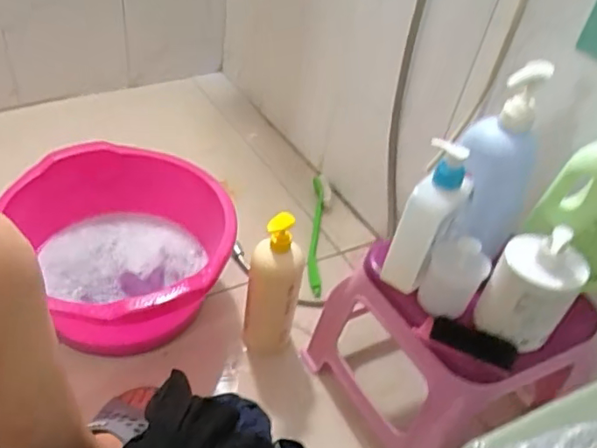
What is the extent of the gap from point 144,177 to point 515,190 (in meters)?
0.638

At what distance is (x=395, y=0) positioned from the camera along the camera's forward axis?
3.517ft

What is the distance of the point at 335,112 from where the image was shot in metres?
1.265

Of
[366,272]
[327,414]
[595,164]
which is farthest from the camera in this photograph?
[327,414]

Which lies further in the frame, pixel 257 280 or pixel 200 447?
pixel 257 280

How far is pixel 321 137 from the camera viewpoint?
1314 millimetres

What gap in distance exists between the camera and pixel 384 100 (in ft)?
3.916

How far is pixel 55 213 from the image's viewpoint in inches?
43.14

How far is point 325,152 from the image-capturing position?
4.359 ft

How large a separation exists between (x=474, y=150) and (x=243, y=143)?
2.825ft

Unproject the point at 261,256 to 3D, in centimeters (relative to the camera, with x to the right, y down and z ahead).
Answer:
(-5.7, 5.0, 83.6)

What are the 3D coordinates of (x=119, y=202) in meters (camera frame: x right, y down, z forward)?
(-0.355, -0.042, 1.080)

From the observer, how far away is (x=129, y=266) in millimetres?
1000

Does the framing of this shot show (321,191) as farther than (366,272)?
Yes

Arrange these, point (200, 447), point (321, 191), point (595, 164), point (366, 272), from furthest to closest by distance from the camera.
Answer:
point (321, 191), point (366, 272), point (595, 164), point (200, 447)

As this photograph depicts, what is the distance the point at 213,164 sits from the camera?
1.423m

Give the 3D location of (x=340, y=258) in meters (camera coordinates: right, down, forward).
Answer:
(0.084, 0.073, 1.183)

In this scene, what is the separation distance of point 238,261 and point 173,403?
473mm

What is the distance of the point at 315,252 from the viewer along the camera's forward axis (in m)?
1.180

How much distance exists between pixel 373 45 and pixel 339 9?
122 millimetres

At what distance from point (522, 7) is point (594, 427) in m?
0.661

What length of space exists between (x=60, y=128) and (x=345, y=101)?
716mm

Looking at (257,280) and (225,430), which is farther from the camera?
(257,280)
